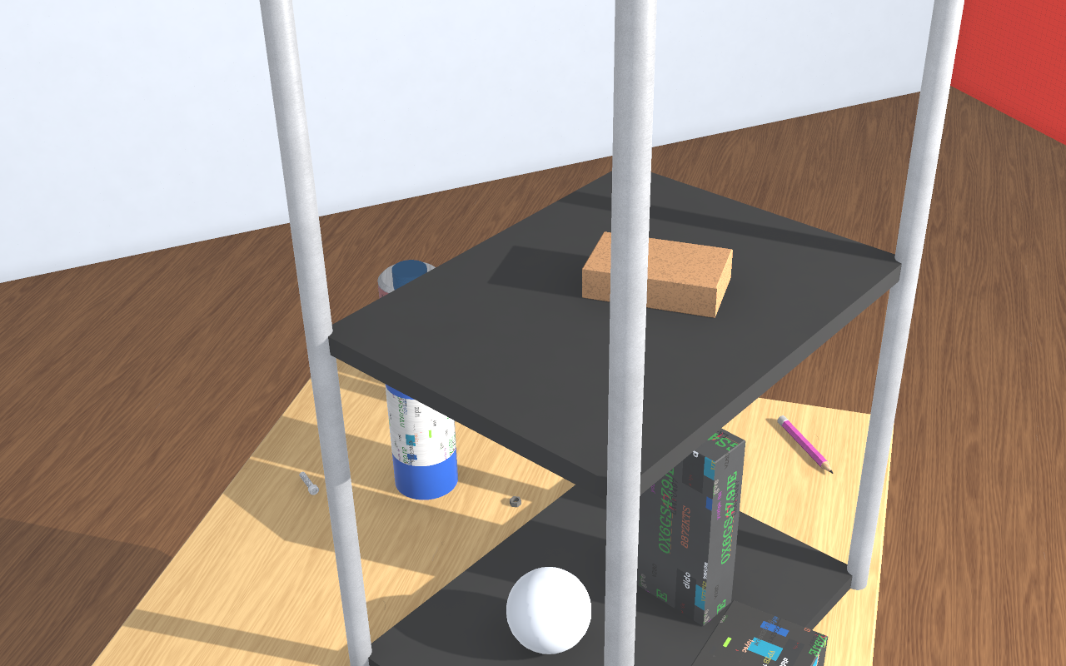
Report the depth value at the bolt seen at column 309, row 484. about 120.1 cm
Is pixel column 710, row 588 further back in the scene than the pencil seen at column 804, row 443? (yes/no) no
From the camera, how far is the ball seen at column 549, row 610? about 96.8 cm
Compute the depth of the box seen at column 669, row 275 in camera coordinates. about 85.5 cm
